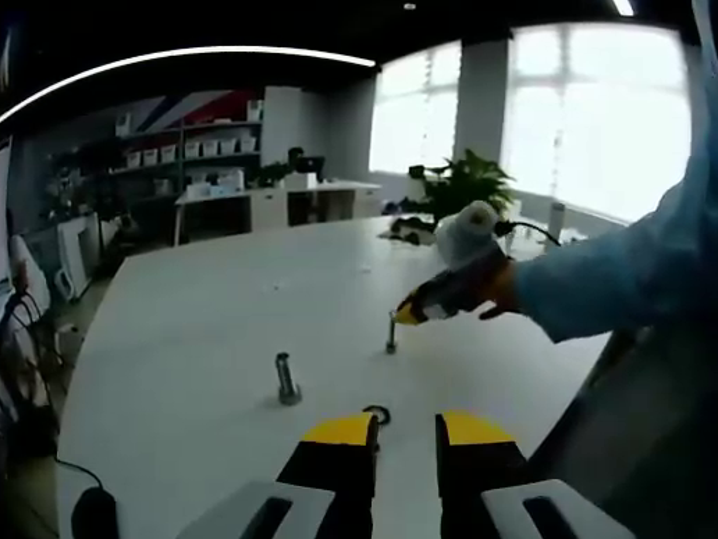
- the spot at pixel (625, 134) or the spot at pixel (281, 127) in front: the spot at pixel (625, 134)
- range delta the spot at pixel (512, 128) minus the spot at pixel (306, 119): -9.4 ft
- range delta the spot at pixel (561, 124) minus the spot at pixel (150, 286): 4.0 ft
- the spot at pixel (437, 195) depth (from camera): 3.3 ft
